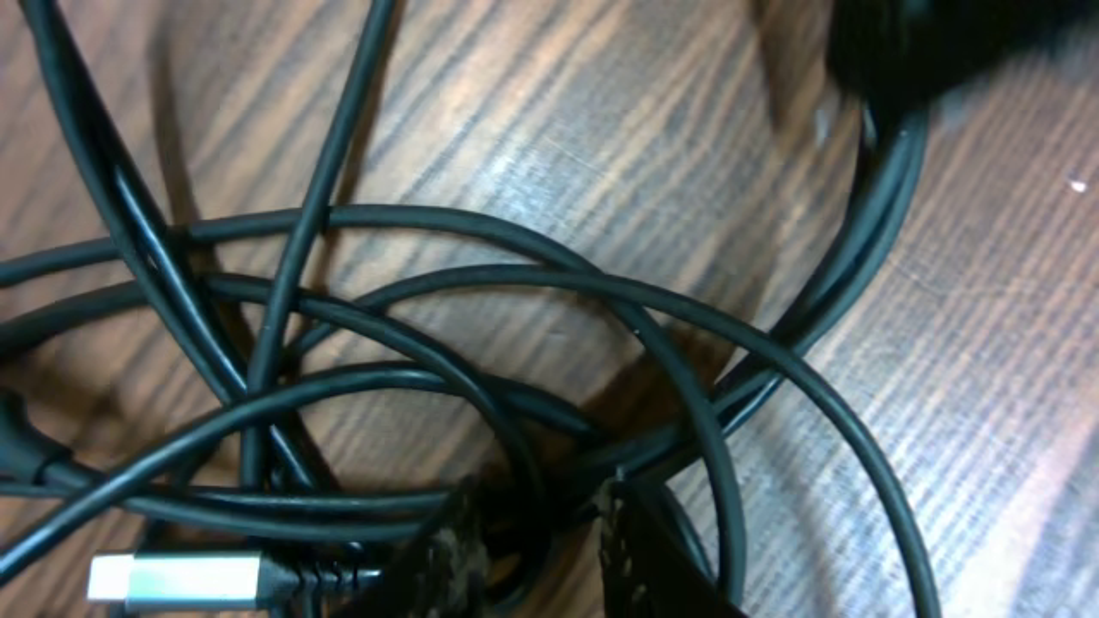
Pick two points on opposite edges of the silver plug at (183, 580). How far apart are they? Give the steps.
Physical size ~ 3.0 cm
Edges: (89, 583), (259, 579)
Size in the image = sqrt((259 - 89)**2 + (583 - 579)**2) = 170 px
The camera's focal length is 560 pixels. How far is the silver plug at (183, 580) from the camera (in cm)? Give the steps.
Depth = focal length * physical size / size in the image = 560 * 3.0 / 170 = 9.9 cm
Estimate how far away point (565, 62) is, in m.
0.104
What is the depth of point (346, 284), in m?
0.106
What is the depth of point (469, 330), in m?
0.105
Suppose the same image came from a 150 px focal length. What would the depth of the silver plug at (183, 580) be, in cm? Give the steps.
Depth = focal length * physical size / size in the image = 150 * 3.0 / 170 = 2.6 cm
